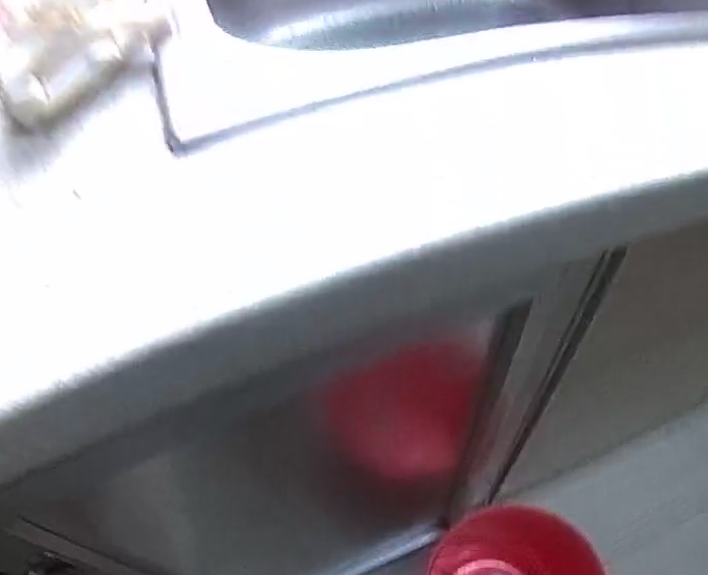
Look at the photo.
* **depth to the surface at (273, 384):** 276 mm
* **estimated depth of the surface at (214, 119):** 254 mm
* **depth to the surface at (530, 217):** 226 mm
* **larger camera distance the surface at (15, 119) or the surface at (372, 496):** The surface at (372, 496)
